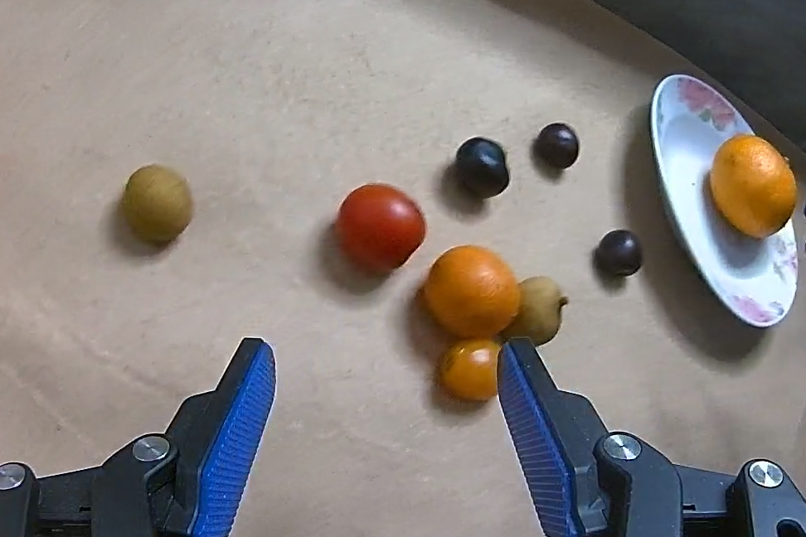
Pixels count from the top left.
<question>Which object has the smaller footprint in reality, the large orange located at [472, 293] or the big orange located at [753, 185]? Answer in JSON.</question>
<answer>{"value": "large orange"}</answer>
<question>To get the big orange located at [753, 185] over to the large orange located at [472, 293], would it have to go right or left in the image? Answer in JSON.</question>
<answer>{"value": "left"}</answer>
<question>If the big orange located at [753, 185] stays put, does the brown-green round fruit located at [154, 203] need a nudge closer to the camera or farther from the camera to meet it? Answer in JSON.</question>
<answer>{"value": "farther"}</answer>
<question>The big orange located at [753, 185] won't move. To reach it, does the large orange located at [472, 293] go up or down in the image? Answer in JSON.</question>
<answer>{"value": "up"}</answer>
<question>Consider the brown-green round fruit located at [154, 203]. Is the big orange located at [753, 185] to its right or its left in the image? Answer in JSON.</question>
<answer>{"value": "right"}</answer>
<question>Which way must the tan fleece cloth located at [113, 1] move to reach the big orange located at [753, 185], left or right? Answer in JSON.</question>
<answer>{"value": "right"}</answer>
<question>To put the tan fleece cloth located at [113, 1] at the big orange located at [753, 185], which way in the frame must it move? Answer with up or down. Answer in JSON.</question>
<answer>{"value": "down"}</answer>
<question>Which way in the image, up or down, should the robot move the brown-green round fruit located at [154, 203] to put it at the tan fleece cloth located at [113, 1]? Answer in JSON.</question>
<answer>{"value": "up"}</answer>
